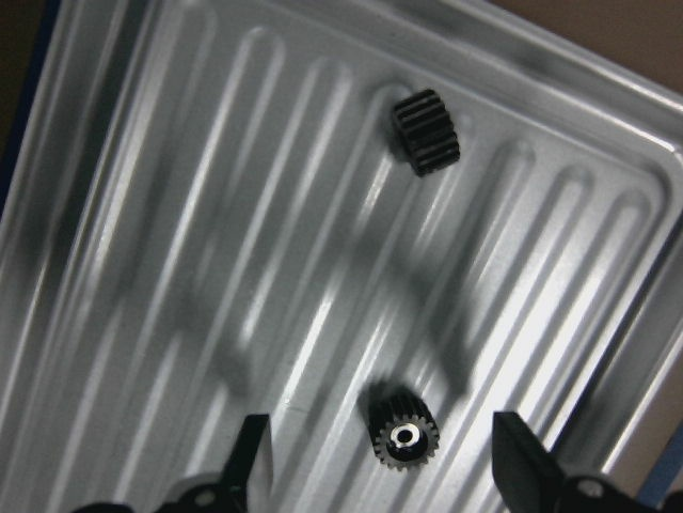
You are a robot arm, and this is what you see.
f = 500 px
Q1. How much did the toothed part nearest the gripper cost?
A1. I can't tell its price from the photo.

Q2. Are the camera and the tray located at (128, 268) more than 79 millimetres apart? Answer yes or no.
A2. Yes

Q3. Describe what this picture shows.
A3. Two small black gears sit in a silver ribbed tray, with dark gripper fingers visible at the bottom edge.

Q4. Estimate the distance from the camera to pixel (327, 253). A rough figure will do.
A4. Approx. 154 millimetres

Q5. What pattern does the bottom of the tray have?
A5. Long parallel raised ridges

